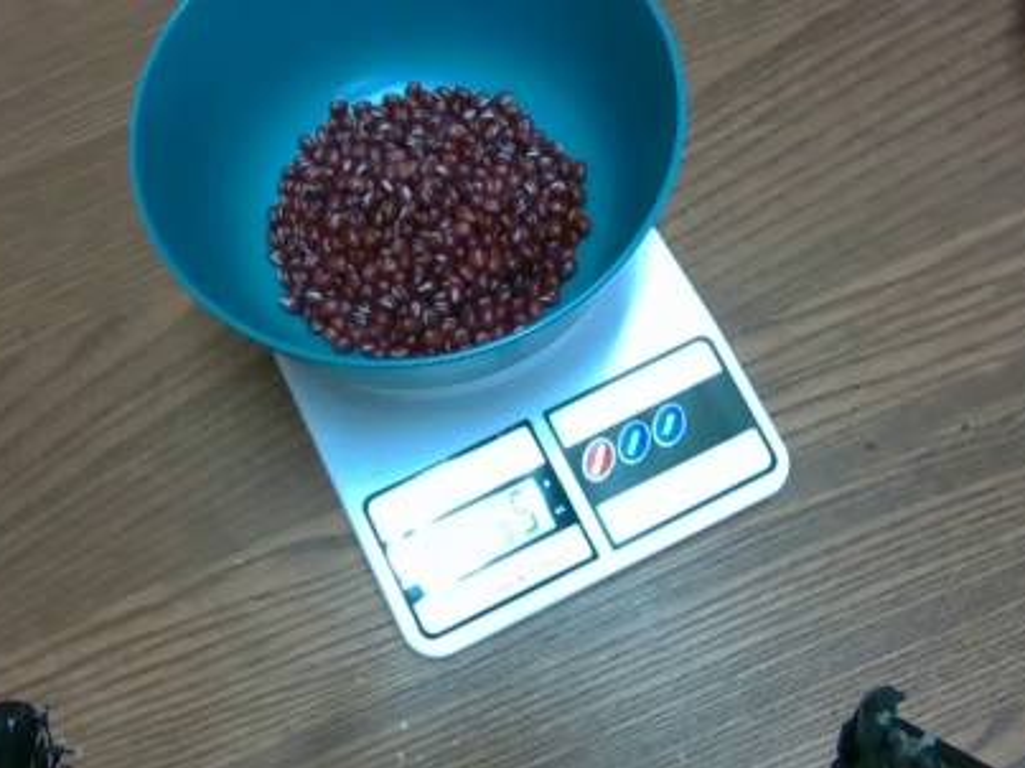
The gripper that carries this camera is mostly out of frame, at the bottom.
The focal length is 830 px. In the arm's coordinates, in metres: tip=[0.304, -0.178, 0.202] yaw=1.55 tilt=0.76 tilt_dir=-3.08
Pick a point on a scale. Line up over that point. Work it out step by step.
Scale: pixel (522, 479)
Going straight down, the gripper lands at: (492, 732)
Gap right in the picture ≈ 0.011 m
Gap up in the picture ≈ 0.086 m
Picture right, in the arm's axes = (cos(yaw), sin(yaw)) = (cos(1.55), sin(1.55)) = (0.021, 1.000)
Picture up, in the arm's axes = (-sin(yaw), cos(yaw)) = (-1.000, 0.021)
Move = gap right × picture right + gap up × picture up = 0.011 × (0.021, 1.000) + 0.086 × (-1.000, 0.021) = (-0.086, 0.013) m
Goal = tip + move = (0.304, -0.178) + (-0.086, 0.013) = (0.218, -0.165) m
Distance to move = √((-0.086)² + 0.013²) = 0.087 m
Lined up before moving (within 0.02 m)? 0.087 ≥ 0.02, so no
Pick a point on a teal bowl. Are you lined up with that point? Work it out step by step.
Teal bowl: pixel (258, 59)
Going straight down, the gripper lands at: (492, 732)
Gap right in the picture ≈ -0.080 m
Gap up in the picture ≈ 0.223 m
Picture right, in the arm's axes = (cos(yaw), sin(yaw)) = (cos(1.55), sin(1.55)) = (0.021, 1.000)
Picture up, in the arm's axes = (-sin(yaw), cos(yaw)) = (-1.000, 0.021)
Move = gap right × picture right + gap up × picture up = -0.080 × (0.021, 1.000) + 0.223 × (-1.000, 0.021) = (-0.225, -0.075) m
Goal = tip + move = (0.304, -0.178) + (-0.225, -0.075) = (0.079, -0.253) m
Distance to move = √((-0.225)² + (-0.075)²) = 0.237 m
Lined up (within 0.02 m)? 0.237 ≥ 0.02, so no
